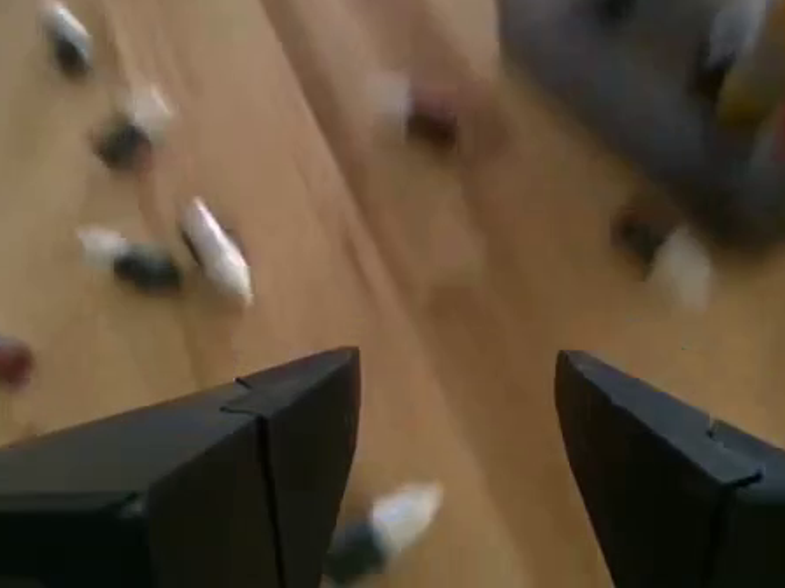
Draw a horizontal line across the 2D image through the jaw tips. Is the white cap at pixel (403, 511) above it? No.
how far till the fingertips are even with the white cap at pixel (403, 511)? The along-axis distance from the fingertips to the white cap at pixel (403, 511) works out to 76mm.
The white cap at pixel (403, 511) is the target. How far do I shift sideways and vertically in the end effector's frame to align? To center the white cap at pixel (403, 511) on the tool axis, the gripper moves 14mm to the left and 108mm down.
